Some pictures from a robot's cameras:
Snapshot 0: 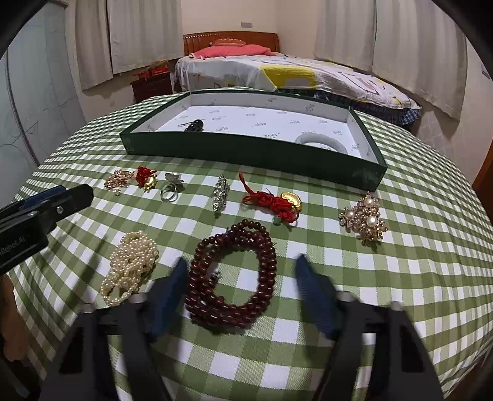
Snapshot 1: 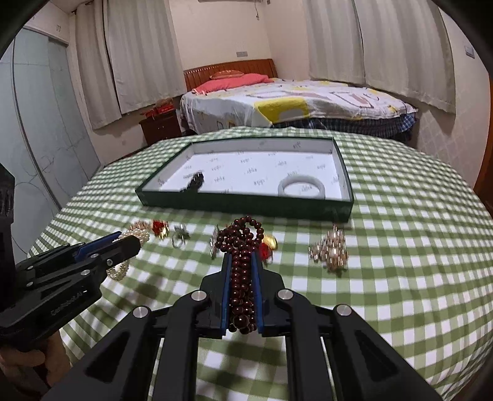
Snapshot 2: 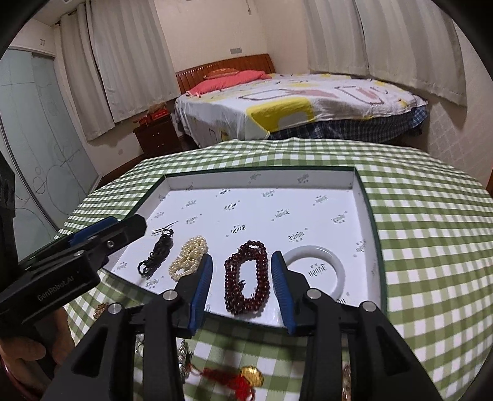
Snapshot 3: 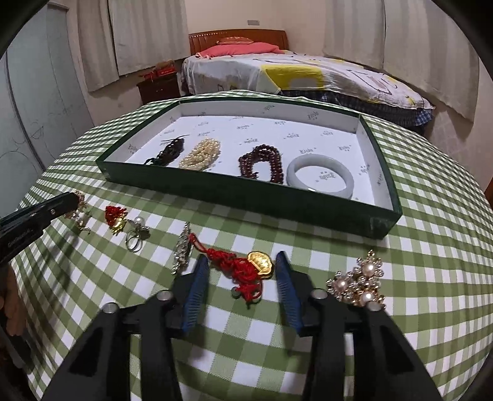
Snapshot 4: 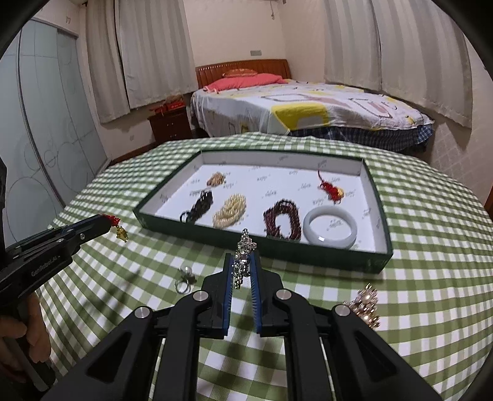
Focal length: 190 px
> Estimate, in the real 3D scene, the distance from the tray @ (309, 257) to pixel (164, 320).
about 0.150 m
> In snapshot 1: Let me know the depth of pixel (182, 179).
about 0.360 m
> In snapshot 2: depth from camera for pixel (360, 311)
about 0.060 m
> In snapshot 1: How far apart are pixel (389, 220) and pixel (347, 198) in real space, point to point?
about 0.070 m
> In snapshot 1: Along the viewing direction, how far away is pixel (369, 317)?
about 0.117 m
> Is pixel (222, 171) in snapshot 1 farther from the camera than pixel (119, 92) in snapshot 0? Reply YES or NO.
NO
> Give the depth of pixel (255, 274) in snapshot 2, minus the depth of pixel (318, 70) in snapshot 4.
-1.697 m
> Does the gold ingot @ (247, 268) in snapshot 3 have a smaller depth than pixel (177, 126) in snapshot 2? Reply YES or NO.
YES
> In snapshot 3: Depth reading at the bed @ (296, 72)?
about 0.478 m
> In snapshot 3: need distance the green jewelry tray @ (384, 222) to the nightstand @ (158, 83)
about 2.277 m
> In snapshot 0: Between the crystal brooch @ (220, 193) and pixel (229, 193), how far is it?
about 0.009 m
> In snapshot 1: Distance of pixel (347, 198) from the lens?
about 0.214 m
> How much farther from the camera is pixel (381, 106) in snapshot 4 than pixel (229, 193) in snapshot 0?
0.641 m
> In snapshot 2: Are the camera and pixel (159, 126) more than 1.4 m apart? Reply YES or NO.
YES
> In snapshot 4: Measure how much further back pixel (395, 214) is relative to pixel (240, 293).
about 0.051 m
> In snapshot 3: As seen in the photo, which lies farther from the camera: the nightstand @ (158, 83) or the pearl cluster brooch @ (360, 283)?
the nightstand
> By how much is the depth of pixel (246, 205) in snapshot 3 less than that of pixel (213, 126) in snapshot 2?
0.634 m
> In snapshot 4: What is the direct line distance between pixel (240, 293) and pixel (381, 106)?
about 1.223 m
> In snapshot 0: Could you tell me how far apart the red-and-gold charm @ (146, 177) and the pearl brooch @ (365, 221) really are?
about 0.214 m
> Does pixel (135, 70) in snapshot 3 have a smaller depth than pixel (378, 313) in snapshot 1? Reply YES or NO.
NO
